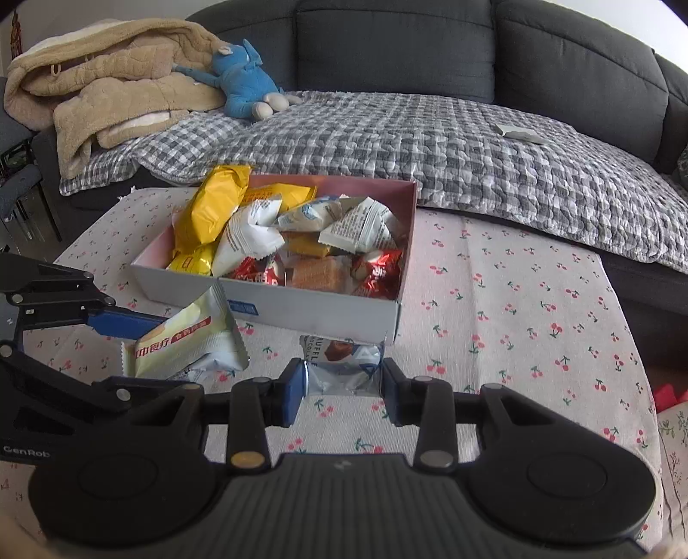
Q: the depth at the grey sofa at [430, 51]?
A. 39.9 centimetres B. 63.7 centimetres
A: B. 63.7 centimetres
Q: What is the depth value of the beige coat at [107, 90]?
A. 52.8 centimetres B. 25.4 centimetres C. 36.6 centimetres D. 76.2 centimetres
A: A. 52.8 centimetres
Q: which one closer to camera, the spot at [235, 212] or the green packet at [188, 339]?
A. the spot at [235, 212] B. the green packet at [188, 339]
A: B. the green packet at [188, 339]
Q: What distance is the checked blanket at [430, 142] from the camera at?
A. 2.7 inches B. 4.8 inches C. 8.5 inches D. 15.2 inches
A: D. 15.2 inches
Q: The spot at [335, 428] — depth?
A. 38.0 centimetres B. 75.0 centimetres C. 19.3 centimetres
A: C. 19.3 centimetres
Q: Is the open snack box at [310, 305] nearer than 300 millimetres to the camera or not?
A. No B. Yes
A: B. Yes
